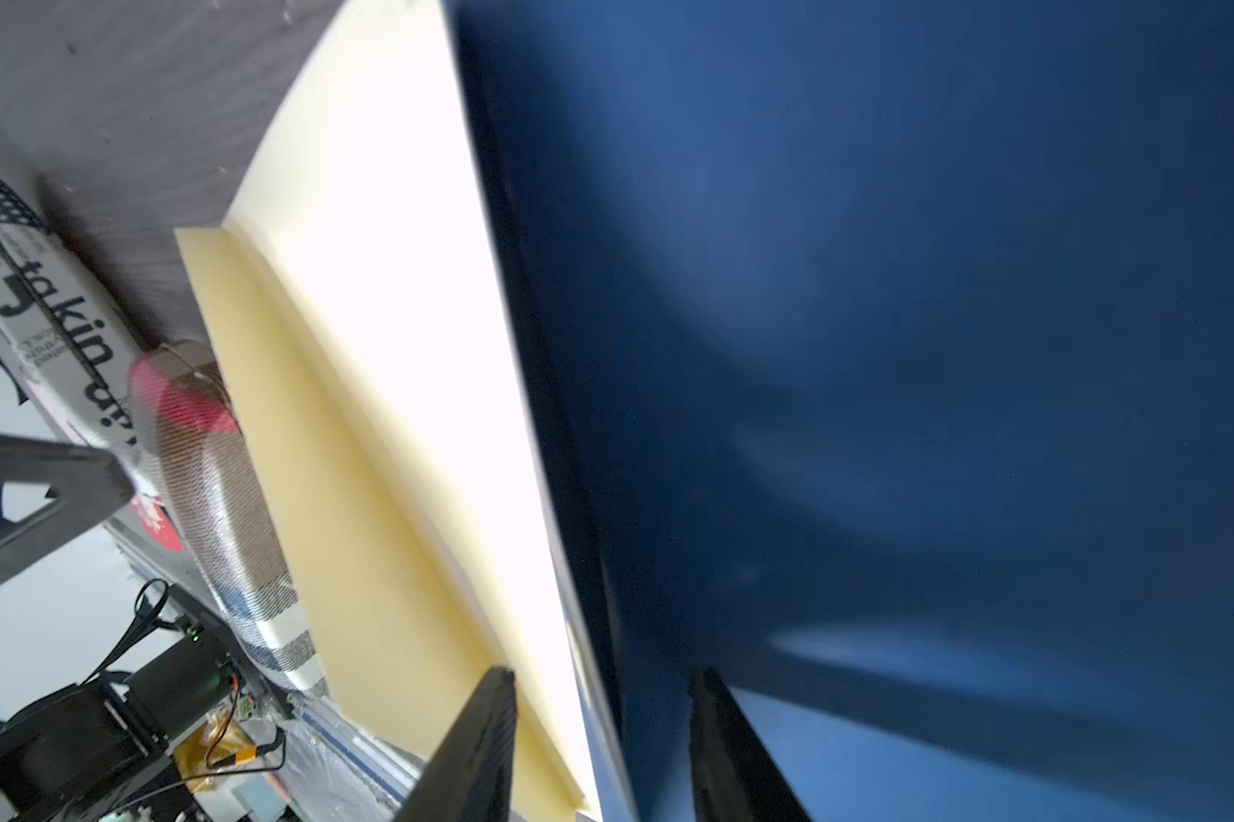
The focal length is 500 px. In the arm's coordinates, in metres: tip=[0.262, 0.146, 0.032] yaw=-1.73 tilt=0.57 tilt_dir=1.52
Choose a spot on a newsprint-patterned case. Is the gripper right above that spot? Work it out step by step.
Newsprint-patterned case: pixel (37, 317)
Where the gripper would land: (658, 621)
Gap right in the image ≈ -0.255 m
Gap up in the image ≈ 0.023 m
Image right, in the arm's axes = (cos(yaw), sin(yaw)) = (cos(-1.73), sin(-1.73)) = (-0.159, -0.987)
Image up, in the arm's axes = (-sin(yaw), cos(yaw)) = (0.987, -0.159)
Move = gap right * image right + gap up * image up = -0.255 * (-0.159, -0.987) + 0.023 * (0.987, -0.159) = (0.063, 0.248) m
Target = tip + move = (0.262, 0.146) + (0.063, 0.248) = (0.325, 0.394) m
Distance to move = sqrt(0.063^2 + 0.248^2) = 0.256 m
Lined up (within 0.02 m)? 0.256 >= 0.02, so no
